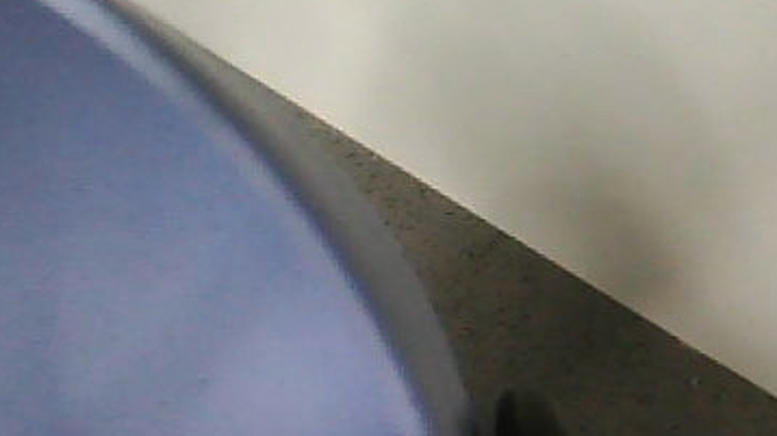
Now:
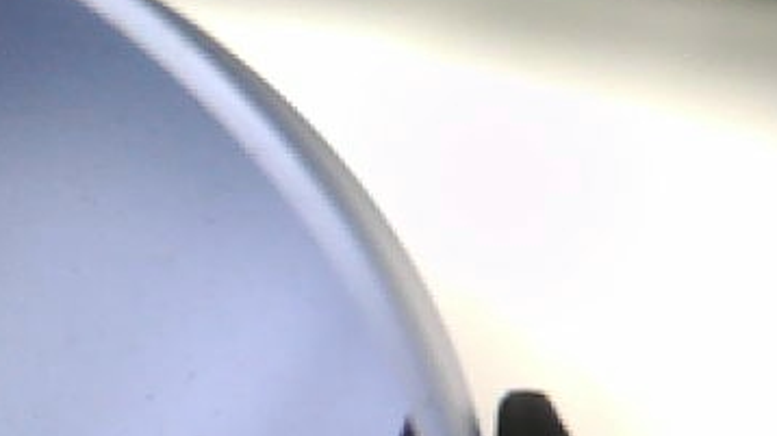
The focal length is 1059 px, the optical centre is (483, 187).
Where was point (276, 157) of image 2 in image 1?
moved
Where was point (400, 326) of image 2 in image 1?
moved
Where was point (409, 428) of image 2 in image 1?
on the gripper
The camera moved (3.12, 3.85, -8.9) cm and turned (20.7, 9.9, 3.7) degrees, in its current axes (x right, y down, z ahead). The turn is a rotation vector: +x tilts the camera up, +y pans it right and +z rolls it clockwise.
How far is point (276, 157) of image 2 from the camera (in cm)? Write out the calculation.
Same point in image 1: it moved, so can't triangulate
Depth by eye: about 11.2 cm
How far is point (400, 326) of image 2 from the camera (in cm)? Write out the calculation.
Same point in image 1: it moved, so can't triangulate
Depth by eye: about 11.9 cm
